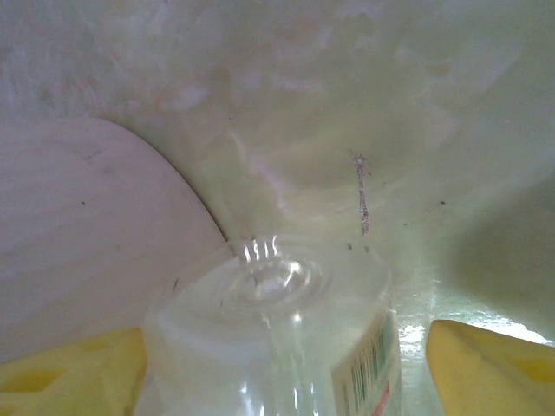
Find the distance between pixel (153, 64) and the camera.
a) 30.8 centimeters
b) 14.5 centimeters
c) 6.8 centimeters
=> b
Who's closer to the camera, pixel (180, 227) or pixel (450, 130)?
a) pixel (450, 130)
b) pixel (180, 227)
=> a
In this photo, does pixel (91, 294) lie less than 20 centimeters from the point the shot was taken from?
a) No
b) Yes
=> b
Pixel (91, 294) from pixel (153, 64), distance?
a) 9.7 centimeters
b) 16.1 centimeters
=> a
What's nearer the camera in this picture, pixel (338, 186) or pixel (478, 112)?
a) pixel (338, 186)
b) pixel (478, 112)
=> b
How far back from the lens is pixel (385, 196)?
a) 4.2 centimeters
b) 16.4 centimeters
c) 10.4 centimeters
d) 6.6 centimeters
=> c
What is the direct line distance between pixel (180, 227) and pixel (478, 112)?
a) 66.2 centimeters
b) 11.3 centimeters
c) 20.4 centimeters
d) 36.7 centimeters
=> b
